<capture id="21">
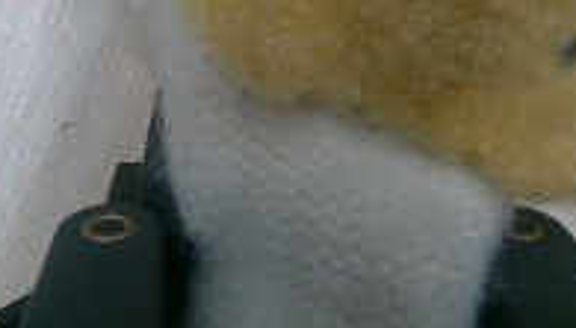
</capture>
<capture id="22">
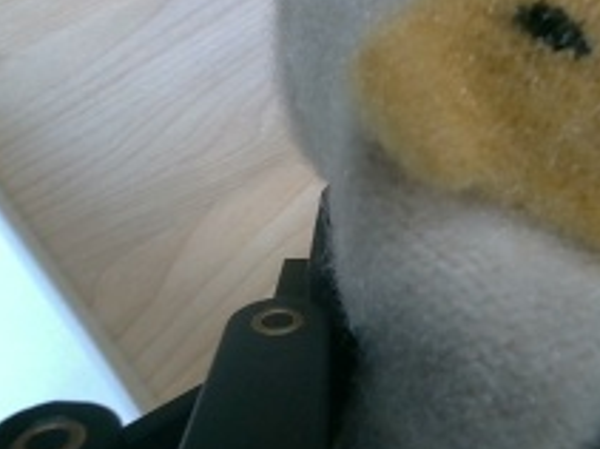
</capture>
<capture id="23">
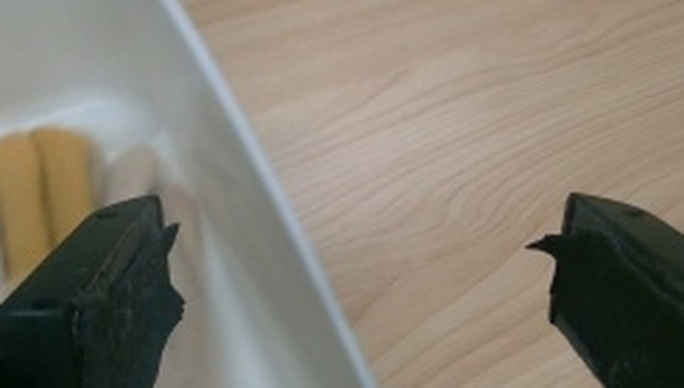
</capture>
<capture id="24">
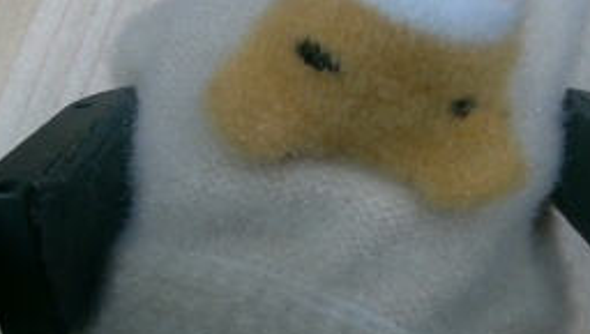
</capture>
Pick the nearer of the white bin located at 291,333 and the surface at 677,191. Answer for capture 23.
white bin located at 291,333
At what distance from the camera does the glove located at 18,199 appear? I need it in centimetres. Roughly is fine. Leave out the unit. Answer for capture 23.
24
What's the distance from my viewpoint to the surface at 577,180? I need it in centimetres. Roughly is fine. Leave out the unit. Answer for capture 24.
9
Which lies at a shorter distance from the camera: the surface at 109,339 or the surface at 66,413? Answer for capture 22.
surface at 66,413
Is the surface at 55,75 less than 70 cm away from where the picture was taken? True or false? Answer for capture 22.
true
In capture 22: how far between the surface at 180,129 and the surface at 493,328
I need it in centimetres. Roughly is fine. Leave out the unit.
24
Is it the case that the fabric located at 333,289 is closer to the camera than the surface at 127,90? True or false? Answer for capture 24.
true
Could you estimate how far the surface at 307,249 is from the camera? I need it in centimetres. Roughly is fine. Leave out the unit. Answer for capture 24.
7
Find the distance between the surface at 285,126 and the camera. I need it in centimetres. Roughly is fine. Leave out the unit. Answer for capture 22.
29
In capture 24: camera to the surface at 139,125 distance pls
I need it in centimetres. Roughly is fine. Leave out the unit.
9
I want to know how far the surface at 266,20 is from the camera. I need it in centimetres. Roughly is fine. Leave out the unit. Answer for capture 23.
31
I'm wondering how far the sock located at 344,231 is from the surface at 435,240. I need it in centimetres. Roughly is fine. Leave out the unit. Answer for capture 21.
1
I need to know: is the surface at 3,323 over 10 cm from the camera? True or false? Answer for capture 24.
false
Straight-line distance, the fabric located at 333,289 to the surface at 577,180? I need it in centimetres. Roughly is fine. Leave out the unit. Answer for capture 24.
5
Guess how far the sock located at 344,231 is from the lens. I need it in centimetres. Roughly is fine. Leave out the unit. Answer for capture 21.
7
